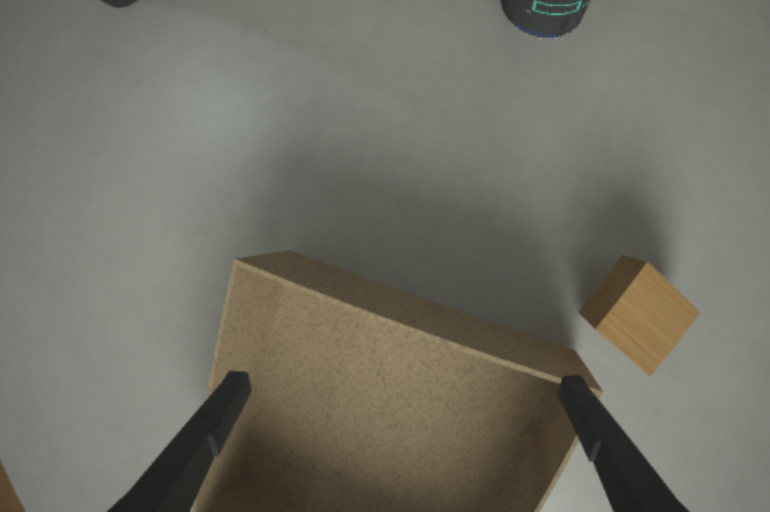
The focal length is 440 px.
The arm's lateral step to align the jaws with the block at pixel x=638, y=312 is twelve centimetres to the right.
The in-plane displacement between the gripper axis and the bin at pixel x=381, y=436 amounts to two centimetres to the left and eleven centimetres down.
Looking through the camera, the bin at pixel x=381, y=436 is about twenty-seven centimetres away.
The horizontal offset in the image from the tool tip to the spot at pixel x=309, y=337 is six centimetres to the left.
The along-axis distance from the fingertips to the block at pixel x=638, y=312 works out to six centimetres.
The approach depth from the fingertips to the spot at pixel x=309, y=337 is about twelve centimetres.
